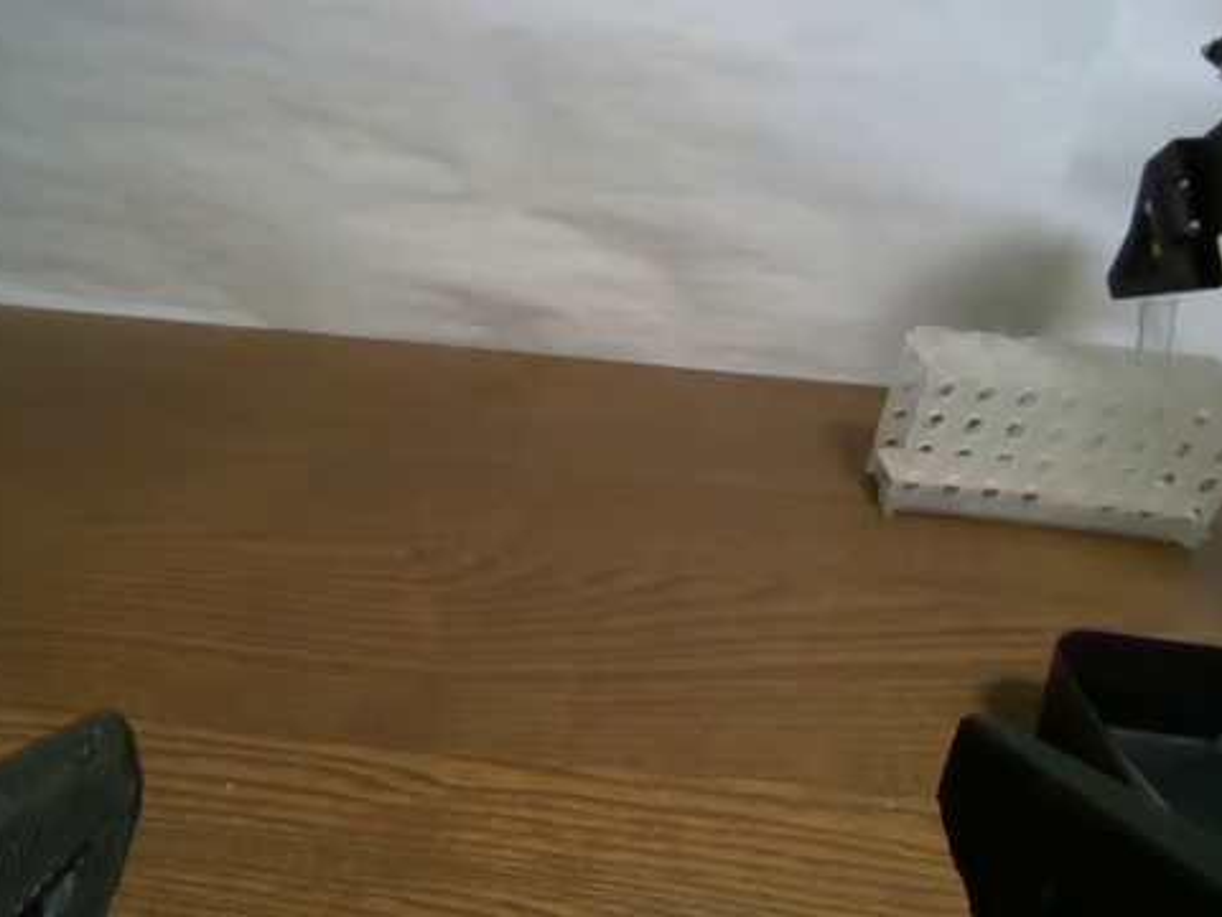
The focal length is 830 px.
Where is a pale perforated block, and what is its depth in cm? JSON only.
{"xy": [1042, 431], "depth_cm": 44.2}
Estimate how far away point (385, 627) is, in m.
0.364
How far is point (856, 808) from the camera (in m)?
0.297
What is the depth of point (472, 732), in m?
0.317
